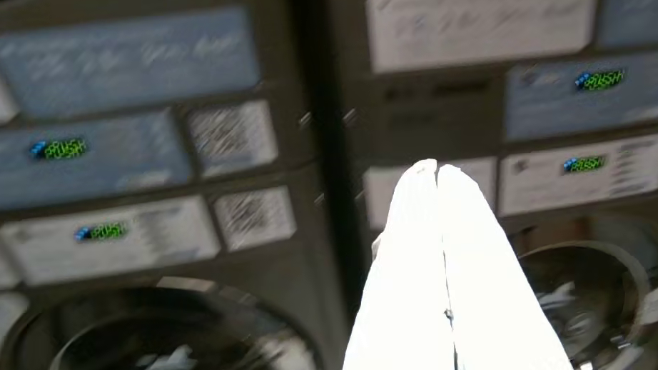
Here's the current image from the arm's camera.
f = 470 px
Edge to edge, how wide is the blue PULL label at x=93, y=67? approx. 3.9 inches
What is the true length of the blue PULL label at x=93, y=67, not its size in pixels? approx. 11.6 inches
